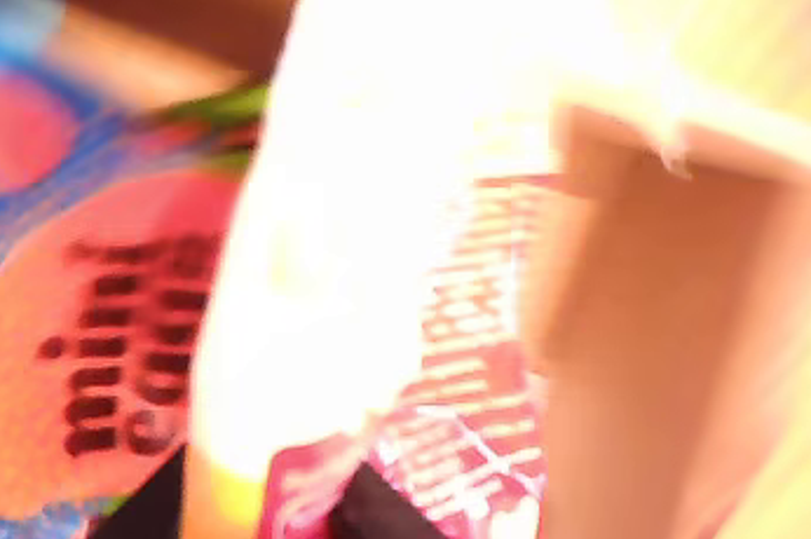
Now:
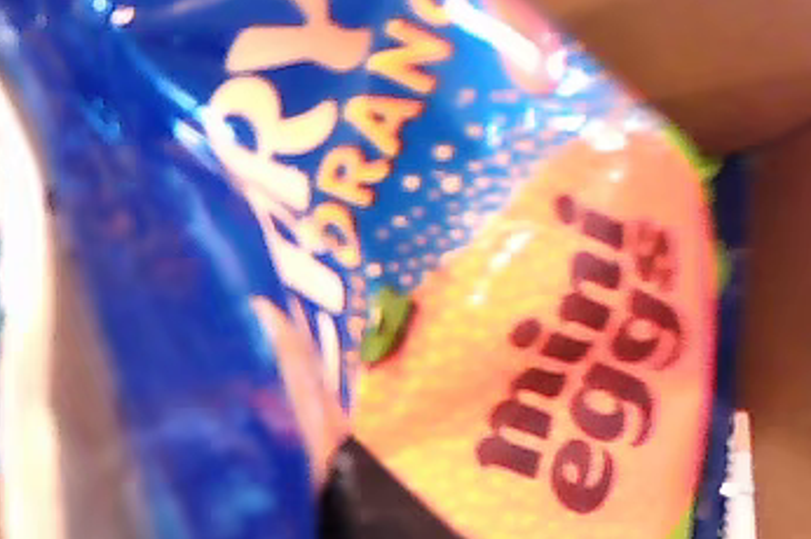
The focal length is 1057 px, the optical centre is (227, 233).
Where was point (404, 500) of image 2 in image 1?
on the gripper
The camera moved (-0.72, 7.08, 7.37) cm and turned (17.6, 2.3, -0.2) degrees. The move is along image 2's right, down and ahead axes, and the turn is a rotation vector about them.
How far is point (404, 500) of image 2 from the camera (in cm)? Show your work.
In image 1: it moves with the camera, so can't triangulate
Estimated depth ≈ 11.0 cm
